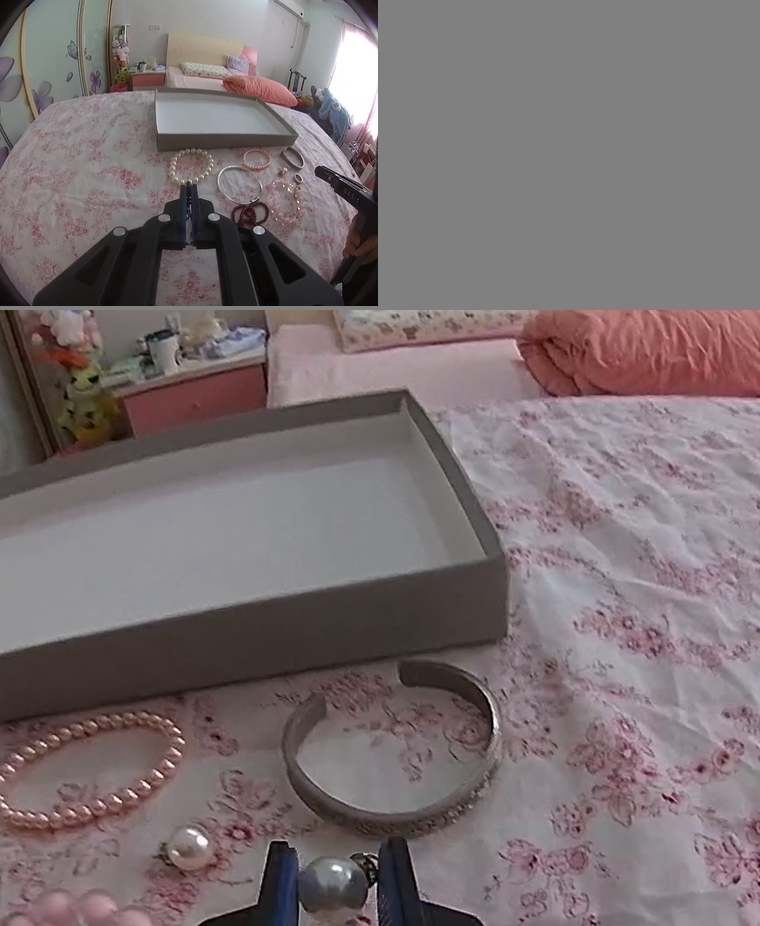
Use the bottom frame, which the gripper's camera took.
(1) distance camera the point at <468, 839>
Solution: 17.2 cm
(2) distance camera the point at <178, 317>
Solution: 200.9 cm
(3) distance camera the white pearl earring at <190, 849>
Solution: 16.7 cm
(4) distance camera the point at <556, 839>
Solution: 16.8 cm
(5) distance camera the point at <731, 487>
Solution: 31.9 cm
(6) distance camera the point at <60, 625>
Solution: 27.8 cm
